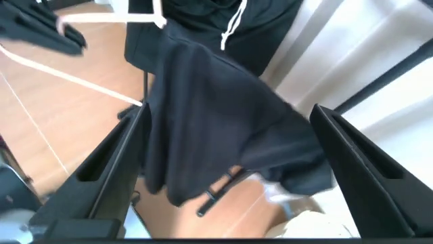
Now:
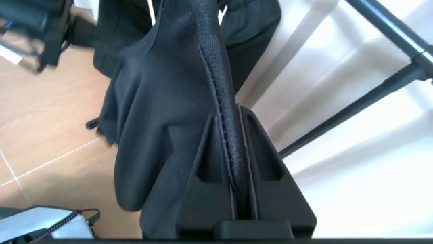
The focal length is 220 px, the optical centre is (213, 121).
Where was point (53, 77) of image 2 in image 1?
[83, 72]
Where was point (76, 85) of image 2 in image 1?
[104, 79]
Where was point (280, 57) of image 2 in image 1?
[304, 35]
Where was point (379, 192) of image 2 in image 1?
[413, 162]
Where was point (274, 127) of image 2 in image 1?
[300, 105]
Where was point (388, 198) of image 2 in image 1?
[423, 168]
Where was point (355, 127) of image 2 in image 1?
[386, 98]
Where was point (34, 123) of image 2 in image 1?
[73, 117]
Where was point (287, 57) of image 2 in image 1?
[312, 34]
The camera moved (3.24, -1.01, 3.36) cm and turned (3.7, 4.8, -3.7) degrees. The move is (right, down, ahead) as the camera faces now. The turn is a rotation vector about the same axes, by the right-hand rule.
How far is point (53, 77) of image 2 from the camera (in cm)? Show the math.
Match in image 1: (83, 72)
Lens distortion: small
Corrected for the turn = (83, 72) rotated by (-3.7, -4.8, 3.7) degrees = (62, 75)
Shift in x = 62 − 53 = 9 px, too small to triangulate
Depth ≈ 125.2 cm
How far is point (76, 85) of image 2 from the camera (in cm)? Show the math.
Match in image 1: (104, 79)
Lens distortion: small
Corrected for the turn = (104, 79) rotated by (-3.7, -4.8, 3.7) degrees = (84, 84)
Shift in x = 84 − 76 = 8 px, too small to triangulate
Depth ≈ 128.7 cm
